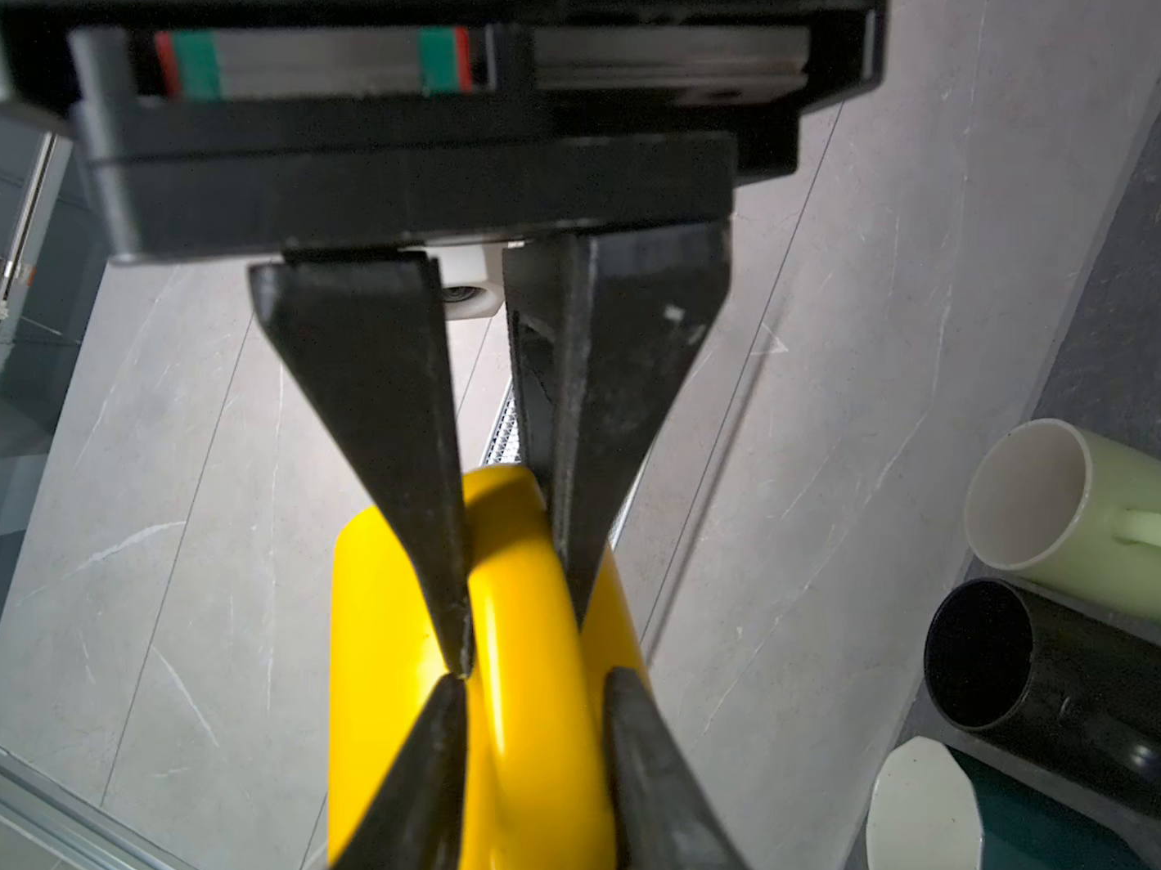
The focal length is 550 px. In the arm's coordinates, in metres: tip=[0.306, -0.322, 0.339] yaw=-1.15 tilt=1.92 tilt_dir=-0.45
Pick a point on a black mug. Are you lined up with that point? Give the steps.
Black mug: at (1066, 691)
Going straight down, the gripper lands at: (530, 715)
Gap right in the image ≈ 0.109 m
Gap up in the image ≈ 0.178 m
Image right, in the arm's axes = (cos(yaw), sin(yaw)) = (cos(-1.15), sin(-1.15)) = (0.408, -0.913)
Image up, in the arm's axes = (-sin(yaw), cos(yaw)) = (0.913, 0.408)
Move = gap right × image right + gap up × image up = 0.109 × (0.408, -0.913) + 0.178 × (0.913, 0.408) = (0.207, -0.027) m
Goal = tip + move = (0.306, -0.322) + (0.207, -0.027) = (0.513, -0.349) m
Length of the move = √(0.207² + (-0.027)²) = 0.209 m
Lined up (within 0.02 m)? 0.209 ≥ 0.02, so no
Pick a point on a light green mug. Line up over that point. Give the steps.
Light green mug: at (1093, 520)
Going straight down, the gripper lands at: (530, 715)
Gap right in the image ≈ 0.176 m
Gap up in the image ≈ 0.145 m
Image right, in the arm's axes = (cos(yaw), sin(yaw)) = (cos(-1.15), sin(-1.15)) = (0.408, -0.913)
Image up, in the arm's axes = (-sin(yaw), cos(yaw)) = (0.913, 0.408)
Move = gap right × image right + gap up × image up = 0.176 × (0.408, -0.913) + 0.145 × (0.913, 0.408) = (0.204, -0.102) m
Goal = tip + move = (0.306, -0.322) + (0.204, -0.102) = (0.510, -0.424) m
Length of the move = √(0.204² + (-0.102)²) = 0.228 m
Lined up before moving (within 0.02 m)? 0.228 ≥ 0.02, so no
